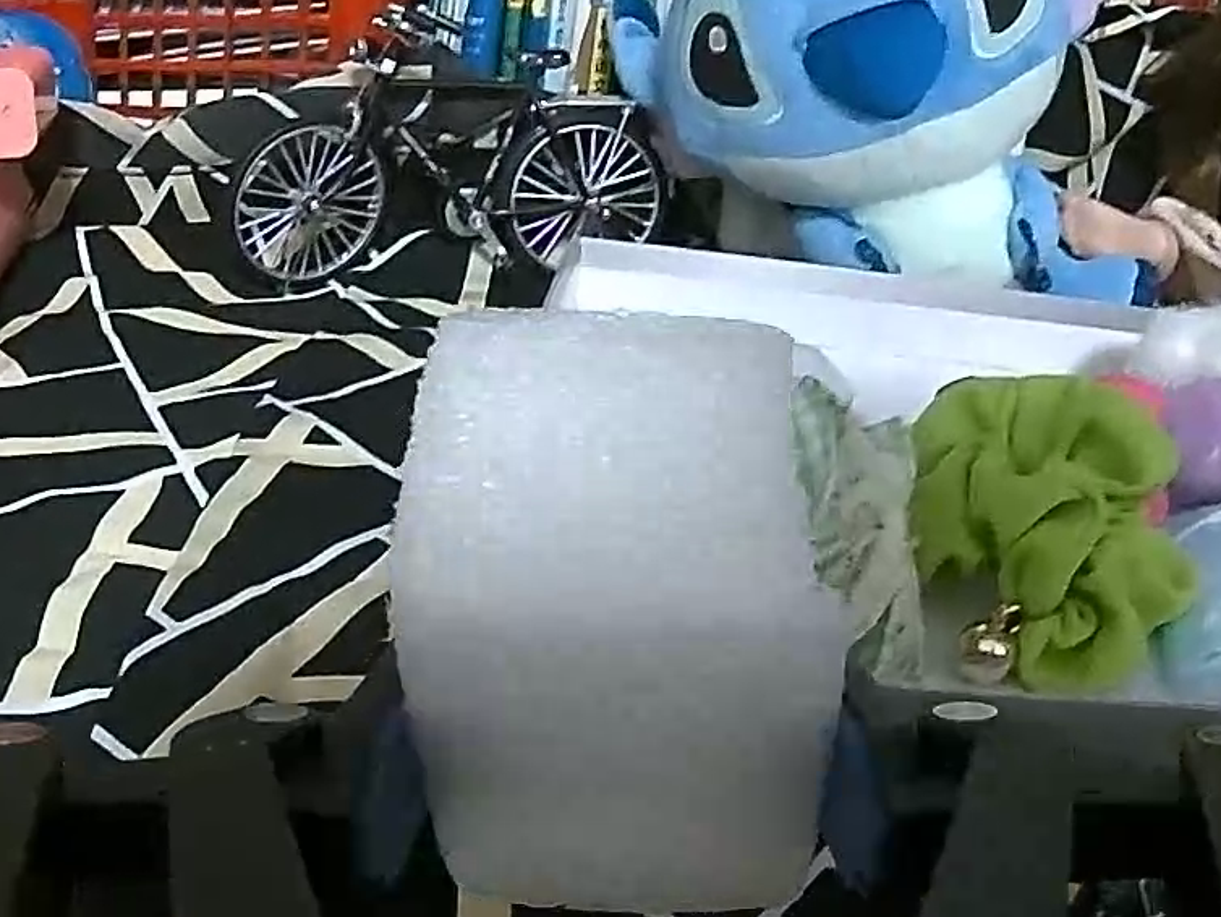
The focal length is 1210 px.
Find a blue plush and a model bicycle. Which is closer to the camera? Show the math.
Blue plush: pixel (880, 76), depth ≈ 37.6 cm
Model bicycle: pixel (450, 174), depth ≈ 46.8 cm
Compare the depths: 37.6 < 46.8
Answer: blue plush
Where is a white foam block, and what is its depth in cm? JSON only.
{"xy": [612, 595], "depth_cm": 11.8}
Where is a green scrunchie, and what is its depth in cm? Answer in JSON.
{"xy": [1058, 530], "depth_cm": 26.5}
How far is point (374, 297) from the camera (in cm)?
44.2
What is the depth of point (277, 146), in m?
0.425
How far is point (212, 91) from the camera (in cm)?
46.7
